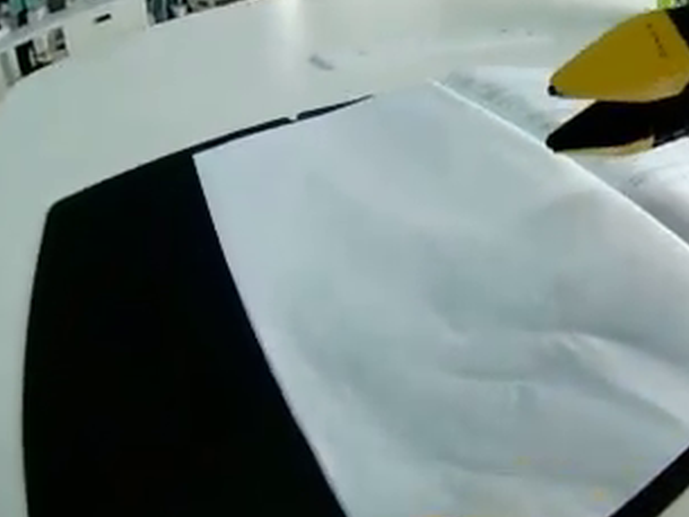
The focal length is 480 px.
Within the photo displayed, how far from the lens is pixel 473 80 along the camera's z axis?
34.1 centimetres

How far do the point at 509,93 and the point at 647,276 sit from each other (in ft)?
0.639

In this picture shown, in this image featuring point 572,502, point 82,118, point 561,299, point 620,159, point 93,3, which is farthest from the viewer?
point 93,3

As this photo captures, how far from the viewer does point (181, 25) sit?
753 mm

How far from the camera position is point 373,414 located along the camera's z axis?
14.5 cm

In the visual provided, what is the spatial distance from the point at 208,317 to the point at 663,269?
19.4 centimetres

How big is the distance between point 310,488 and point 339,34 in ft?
1.726

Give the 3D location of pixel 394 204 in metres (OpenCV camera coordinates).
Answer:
(0.024, -0.027, 0.232)

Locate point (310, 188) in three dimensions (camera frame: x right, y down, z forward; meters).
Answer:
(-0.019, -0.037, 0.253)

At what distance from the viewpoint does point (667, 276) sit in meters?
0.169

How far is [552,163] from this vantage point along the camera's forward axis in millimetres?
241

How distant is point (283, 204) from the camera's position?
0.244 metres

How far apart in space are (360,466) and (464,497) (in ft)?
0.106

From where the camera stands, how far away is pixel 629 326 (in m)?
0.154

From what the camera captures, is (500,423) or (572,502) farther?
(500,423)

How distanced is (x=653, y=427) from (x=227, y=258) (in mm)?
188

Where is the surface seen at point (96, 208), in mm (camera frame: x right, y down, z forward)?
(-161, -34, 275)

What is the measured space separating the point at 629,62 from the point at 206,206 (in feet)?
0.700

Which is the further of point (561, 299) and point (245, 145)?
point (245, 145)

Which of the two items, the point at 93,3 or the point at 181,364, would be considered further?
the point at 93,3

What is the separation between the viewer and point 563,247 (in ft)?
0.630

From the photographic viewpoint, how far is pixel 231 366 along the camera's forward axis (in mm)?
169

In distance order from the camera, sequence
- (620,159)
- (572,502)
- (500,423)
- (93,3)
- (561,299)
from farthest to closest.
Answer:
1. (93,3)
2. (620,159)
3. (561,299)
4. (500,423)
5. (572,502)
